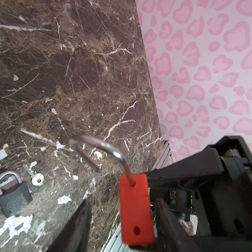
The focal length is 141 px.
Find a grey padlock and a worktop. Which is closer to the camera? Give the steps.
Grey padlock: pixel (13, 194), depth ≈ 18.0 cm
Worktop: pixel (35, 65), depth ≈ 22.7 cm
Compare the depths: 18.0 < 22.7
Answer: grey padlock
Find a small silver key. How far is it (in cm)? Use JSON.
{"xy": [35, 176], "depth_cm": 21.2}
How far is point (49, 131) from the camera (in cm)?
23.6
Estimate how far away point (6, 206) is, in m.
0.17
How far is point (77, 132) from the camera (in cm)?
28.2
